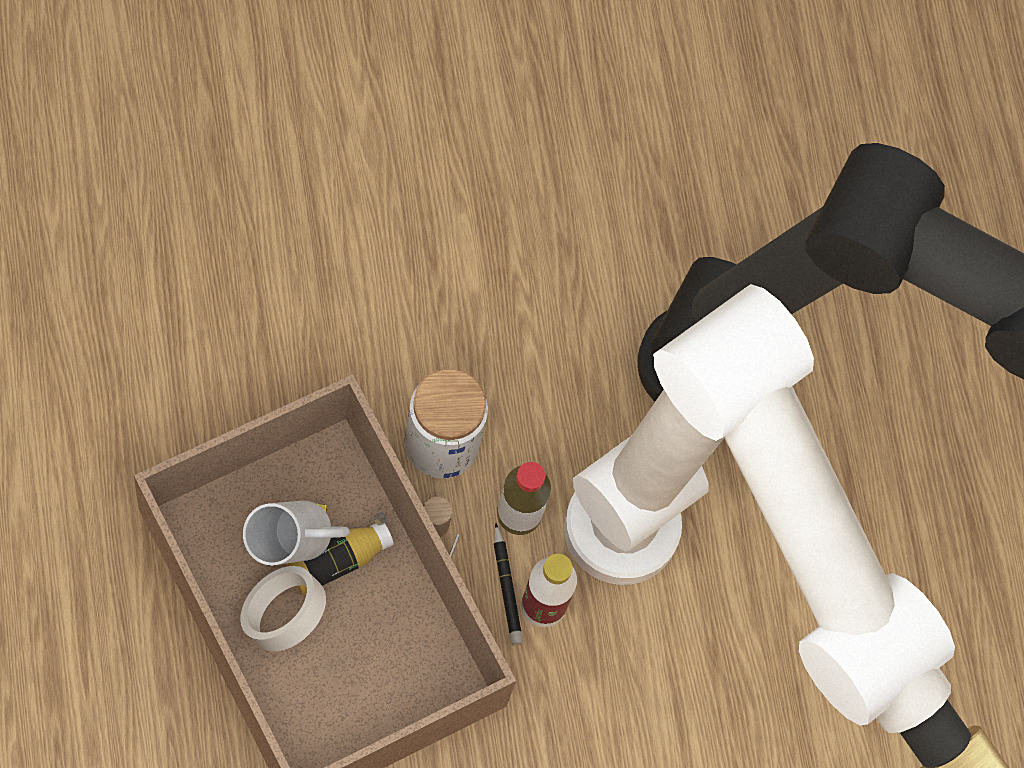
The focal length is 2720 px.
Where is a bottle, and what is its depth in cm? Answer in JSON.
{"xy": [346, 554], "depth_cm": 295.6}
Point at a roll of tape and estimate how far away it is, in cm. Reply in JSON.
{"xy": [298, 623], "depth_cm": 286.6}
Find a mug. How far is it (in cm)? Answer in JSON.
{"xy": [288, 532], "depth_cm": 295.0}
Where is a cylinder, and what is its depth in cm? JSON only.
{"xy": [439, 513], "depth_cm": 297.3}
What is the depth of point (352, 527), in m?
3.010
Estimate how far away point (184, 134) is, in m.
3.156
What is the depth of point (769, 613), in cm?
302.2
